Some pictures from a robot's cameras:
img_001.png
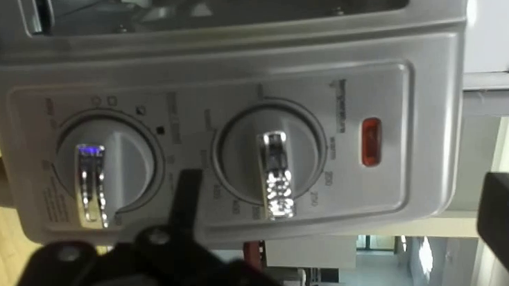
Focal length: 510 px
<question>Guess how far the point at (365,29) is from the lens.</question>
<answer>It's roughly 17.2 cm from the lens.</answer>
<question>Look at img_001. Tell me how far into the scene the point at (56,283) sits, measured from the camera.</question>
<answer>The camera is 9.9 cm from the point at (56,283).</answer>
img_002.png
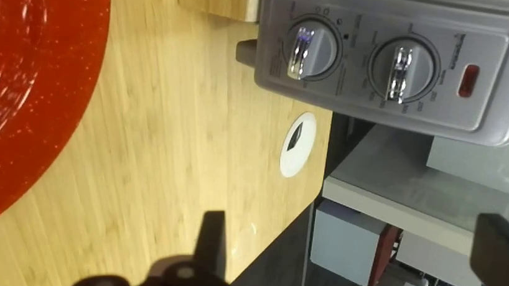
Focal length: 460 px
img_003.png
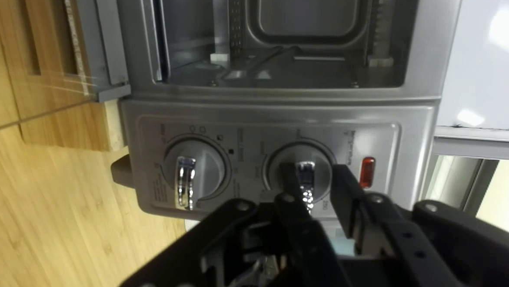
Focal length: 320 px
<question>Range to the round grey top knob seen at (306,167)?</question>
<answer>I'd estimate 16.6 cm.</answer>
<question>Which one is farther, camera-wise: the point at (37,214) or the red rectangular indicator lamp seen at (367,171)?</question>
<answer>The point at (37,214) is further.</answer>
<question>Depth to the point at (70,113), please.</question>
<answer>The depth is 19.2 cm.</answer>
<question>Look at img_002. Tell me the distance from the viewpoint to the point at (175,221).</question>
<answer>44.7 cm, roughly.</answer>
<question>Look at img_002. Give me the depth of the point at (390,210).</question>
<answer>Maybe 285.6 cm.</answer>
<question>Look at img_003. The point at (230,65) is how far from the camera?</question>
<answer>Its depth is about 23.4 cm.</answer>
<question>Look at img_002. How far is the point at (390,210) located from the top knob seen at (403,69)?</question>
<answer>My estimate is 274.7 cm.</answer>
